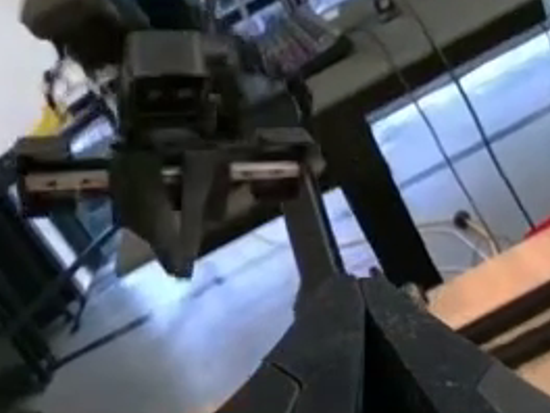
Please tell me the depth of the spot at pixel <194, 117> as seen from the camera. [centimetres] About 41.9 cm.
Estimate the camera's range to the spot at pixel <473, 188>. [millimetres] About 2669 mm.
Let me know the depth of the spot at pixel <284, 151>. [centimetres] About 43.0 cm.
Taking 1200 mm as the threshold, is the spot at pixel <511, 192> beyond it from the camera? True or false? True.
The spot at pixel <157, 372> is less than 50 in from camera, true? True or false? False.
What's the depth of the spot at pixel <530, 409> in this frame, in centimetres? About 6.3 cm.
